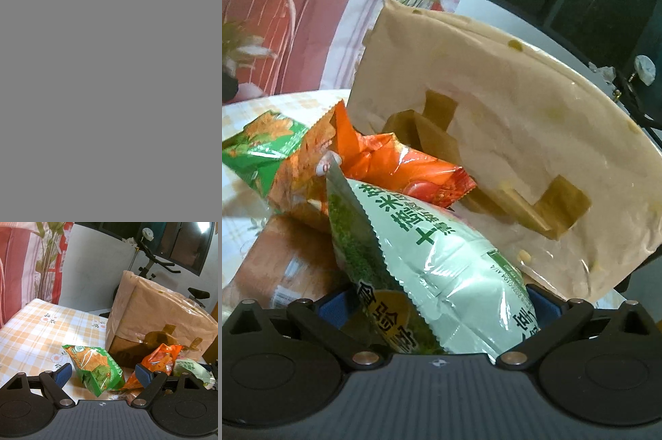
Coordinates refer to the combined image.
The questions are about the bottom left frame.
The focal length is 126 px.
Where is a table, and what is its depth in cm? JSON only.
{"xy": [27, 330], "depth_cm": 33.3}
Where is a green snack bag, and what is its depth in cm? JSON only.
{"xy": [99, 367], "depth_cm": 21.9}
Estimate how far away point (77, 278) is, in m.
1.156
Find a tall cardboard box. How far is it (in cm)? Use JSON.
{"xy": [156, 319], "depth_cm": 23.7}
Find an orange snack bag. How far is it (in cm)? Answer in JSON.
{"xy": [159, 361], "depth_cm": 21.0}
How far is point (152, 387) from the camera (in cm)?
7.3
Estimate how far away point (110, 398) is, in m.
0.249
